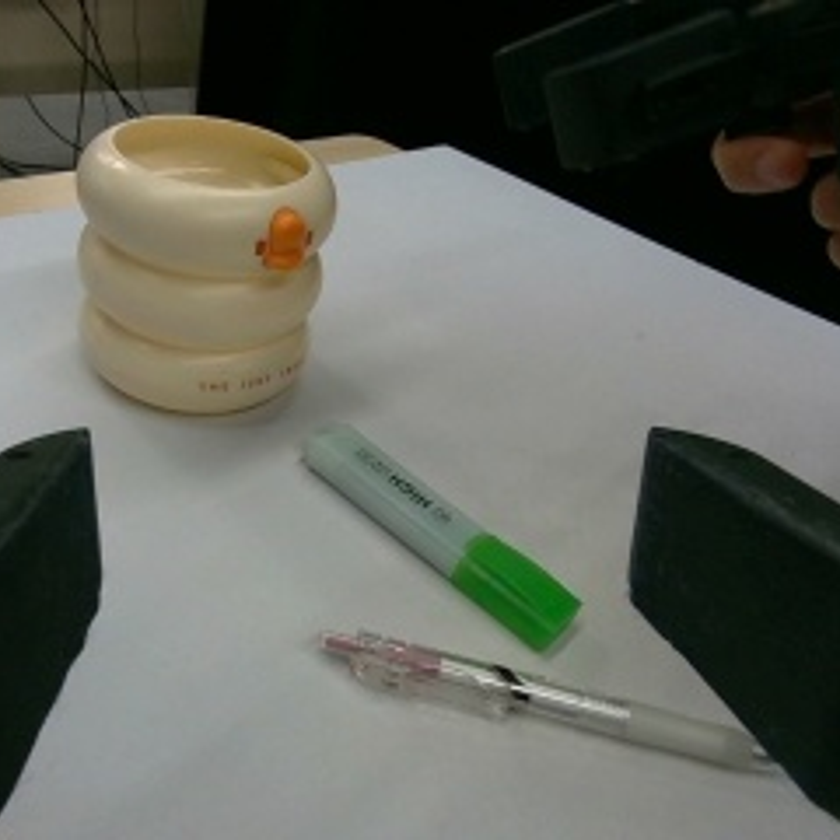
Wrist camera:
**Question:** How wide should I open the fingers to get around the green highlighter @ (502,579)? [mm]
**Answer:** approx. 22 mm

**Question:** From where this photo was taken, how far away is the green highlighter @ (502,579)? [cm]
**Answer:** approx. 26.2 cm

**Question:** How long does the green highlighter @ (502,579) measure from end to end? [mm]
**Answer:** approx. 116 mm

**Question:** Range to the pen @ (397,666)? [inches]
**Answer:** approx. 9.5 in

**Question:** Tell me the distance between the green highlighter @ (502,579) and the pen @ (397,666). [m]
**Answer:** approx. 0.050 m

